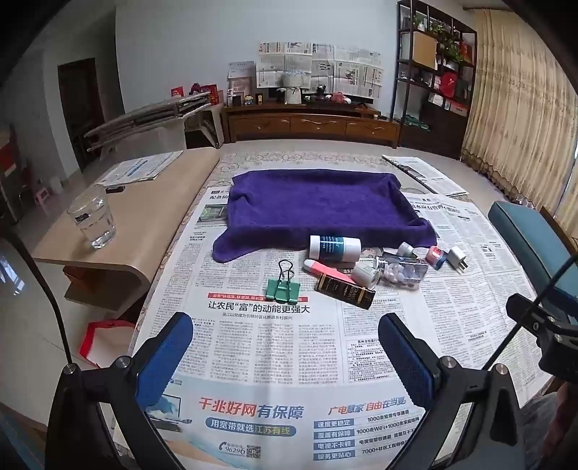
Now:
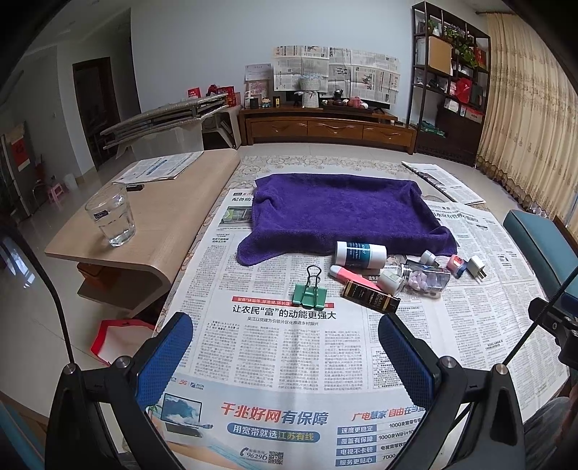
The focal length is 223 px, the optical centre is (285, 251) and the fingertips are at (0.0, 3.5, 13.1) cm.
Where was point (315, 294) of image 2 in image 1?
[288, 288]
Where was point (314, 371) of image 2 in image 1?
[288, 365]
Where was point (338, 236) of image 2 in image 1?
[312, 230]
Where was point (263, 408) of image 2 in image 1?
[239, 402]
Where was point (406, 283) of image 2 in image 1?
[381, 275]
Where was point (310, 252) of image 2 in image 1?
[285, 247]
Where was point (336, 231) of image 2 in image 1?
[311, 225]
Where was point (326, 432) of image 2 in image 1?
[302, 426]
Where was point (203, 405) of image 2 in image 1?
[182, 401]
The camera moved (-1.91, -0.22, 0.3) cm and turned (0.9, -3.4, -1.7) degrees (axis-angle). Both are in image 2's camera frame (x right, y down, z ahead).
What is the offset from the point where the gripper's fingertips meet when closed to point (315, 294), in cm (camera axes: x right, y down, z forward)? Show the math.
Same point in image 1: (288, 288)
Lens distortion: small
With the camera's turn undone = (288, 288) rotated by (-0.9, 3.4, 1.7) degrees = (300, 292)
Parallax in x = 300 - 315 = -15 px
Pixels from centre = 300 - 285 = 15 px
Depth = (focal length * move right - pixels from centre * move ahead) / parallax = (223 * (-1.91) - 15 * 0.3) / (-15) = (-425.93 - 4.5) / (-15) = -430.43 / (-15) = 28.7 cm
Right of the camera = (x - centre x) * depth / focal length = (315 - 285) * 28.7 / 223 = 3.9 cm
Down from the camera = (y - centre y) * depth / focal length = (294 - 251) * 28.7 / 223 = 5.5 cm
Offset = (right, down, depth) - fingertips = (3.9, 5.5, 28.7) - (0.0, 3.5, 13.1) = (3.9, 2.0, 15.6) cm
Between the fingers? no
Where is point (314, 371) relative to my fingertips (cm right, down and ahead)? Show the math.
Same point in image 1: (288, 365)
Lens distortion: too large to triangulate
Depth by eye ≈ 21.8 cm
Right of the camera ≈ 3.1 cm
Down from the camera ≈ 13.1 cm
Offset = (right, down, depth) - fingertips = (3.1, 13.1, 21.8) - (0.0, 3.5, 13.1) = (3.1, 9.6, 8.7) cm
Between the fingers? no
